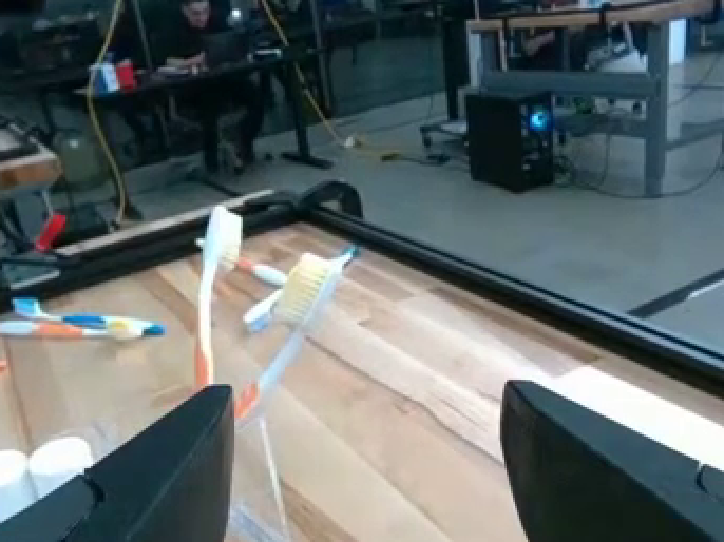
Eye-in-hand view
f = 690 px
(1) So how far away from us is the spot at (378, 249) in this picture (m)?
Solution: 0.69
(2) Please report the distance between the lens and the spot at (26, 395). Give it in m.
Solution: 0.50
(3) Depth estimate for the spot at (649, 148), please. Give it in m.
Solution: 3.31
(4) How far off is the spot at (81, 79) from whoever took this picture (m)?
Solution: 4.22
